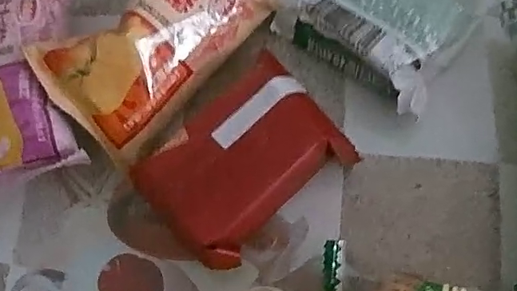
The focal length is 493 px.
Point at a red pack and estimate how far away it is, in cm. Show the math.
Location: (240, 155)
Opposite edges: (169, 228), (314, 101)
Size in the image = √((314 − 169)² + (228 − 101)²) = 193 px
Physical size ≈ 6.7 cm
Depth = focal length × physical size ÷ size in the image = 493 × 6.7 ÷ 193 = 17.1 cm
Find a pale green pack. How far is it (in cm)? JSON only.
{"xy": [379, 15], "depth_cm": 18.3}
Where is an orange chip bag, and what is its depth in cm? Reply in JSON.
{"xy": [159, 51], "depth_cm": 17.8}
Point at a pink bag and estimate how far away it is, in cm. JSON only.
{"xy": [8, 90], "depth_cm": 17.5}
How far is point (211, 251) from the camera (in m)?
0.161
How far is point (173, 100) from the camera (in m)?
0.189
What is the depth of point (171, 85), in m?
0.185
